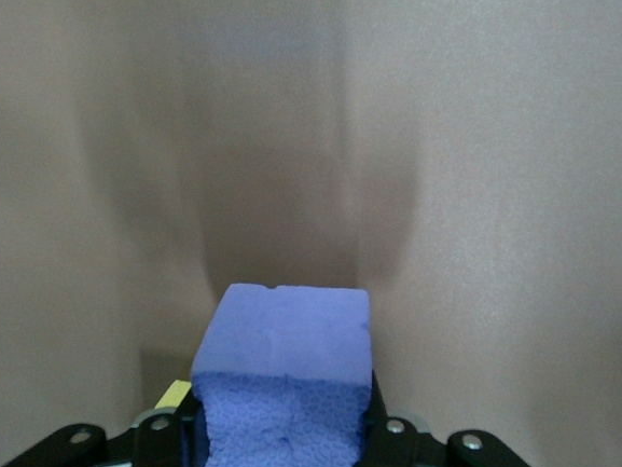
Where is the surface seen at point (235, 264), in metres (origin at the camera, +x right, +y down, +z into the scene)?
(-0.035, 0.015, 0.197)

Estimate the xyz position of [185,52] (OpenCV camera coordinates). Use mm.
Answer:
(-52, -75, 174)

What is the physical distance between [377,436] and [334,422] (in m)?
0.017

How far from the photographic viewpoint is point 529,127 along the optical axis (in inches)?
6.37

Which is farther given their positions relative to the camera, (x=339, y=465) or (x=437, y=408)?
(x=437, y=408)

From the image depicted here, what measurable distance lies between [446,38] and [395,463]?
0.477 feet

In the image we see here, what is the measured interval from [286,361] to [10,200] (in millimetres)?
170

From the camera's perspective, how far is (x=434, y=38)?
0.521 ft

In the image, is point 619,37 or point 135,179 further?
point 135,179

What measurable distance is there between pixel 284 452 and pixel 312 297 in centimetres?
5.5

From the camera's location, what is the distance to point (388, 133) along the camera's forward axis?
0.171 metres

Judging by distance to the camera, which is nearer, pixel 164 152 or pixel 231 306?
pixel 231 306

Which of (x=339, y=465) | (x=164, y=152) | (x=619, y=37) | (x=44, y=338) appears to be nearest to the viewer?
(x=339, y=465)

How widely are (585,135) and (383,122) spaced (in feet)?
0.255

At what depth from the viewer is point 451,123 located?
6.53 inches

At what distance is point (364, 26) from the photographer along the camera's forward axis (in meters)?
0.161

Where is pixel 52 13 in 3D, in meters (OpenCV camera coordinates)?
(-0.109, -0.093, 0.179)

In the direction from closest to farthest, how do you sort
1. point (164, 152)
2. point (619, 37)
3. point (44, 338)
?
point (619, 37), point (164, 152), point (44, 338)

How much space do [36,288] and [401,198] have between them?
19.2 centimetres

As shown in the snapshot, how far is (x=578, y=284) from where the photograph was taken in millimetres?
174

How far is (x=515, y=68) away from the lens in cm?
15.7

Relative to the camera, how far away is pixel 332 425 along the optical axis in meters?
0.124

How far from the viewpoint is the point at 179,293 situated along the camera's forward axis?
20.5 centimetres
